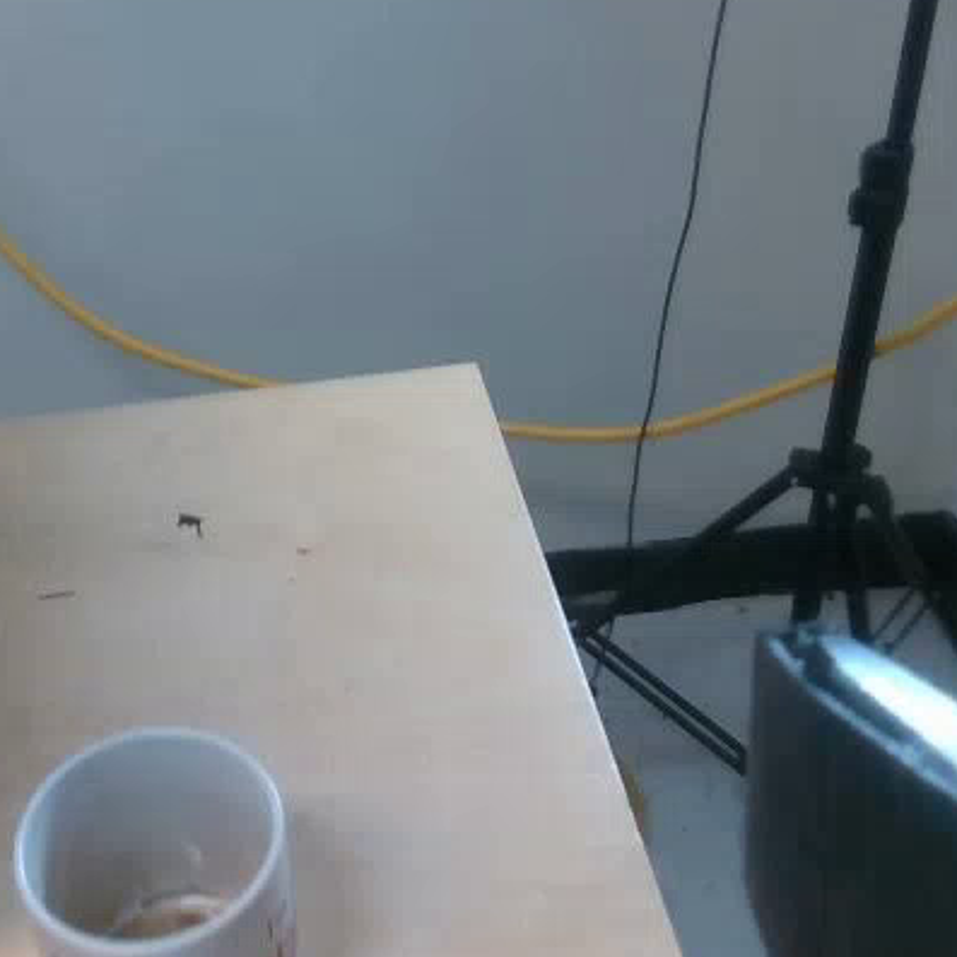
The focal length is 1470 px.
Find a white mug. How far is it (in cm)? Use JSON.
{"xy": [150, 854], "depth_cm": 49.0}
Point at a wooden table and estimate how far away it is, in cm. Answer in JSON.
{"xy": [307, 553], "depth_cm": 67.0}
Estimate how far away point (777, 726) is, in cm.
10.2
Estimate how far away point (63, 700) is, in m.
0.612
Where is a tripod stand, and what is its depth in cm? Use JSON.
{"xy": [849, 456], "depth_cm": 117.4}
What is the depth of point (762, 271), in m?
1.239
